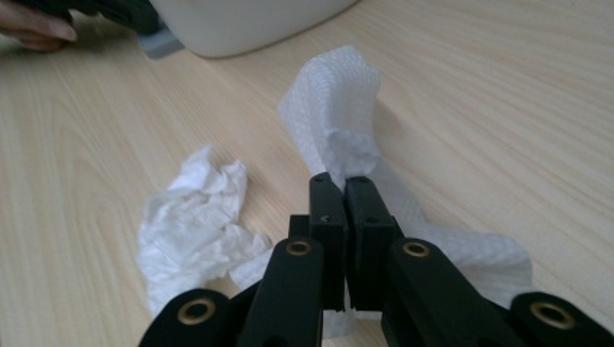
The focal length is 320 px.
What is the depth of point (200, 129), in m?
0.213
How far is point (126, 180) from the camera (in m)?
0.202
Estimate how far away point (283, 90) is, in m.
0.216
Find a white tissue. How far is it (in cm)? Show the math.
Location: (194, 243)
Endpoints: (138, 255), (244, 194)
Size in pixels = √((244 - 138)² + (255 - 194)²) = 122 px
Physical size ≈ 5.7 cm
Distance from the camera = focal length × physical size / size in pixels = 320 × 5.7 / 122 = 15.0 cm
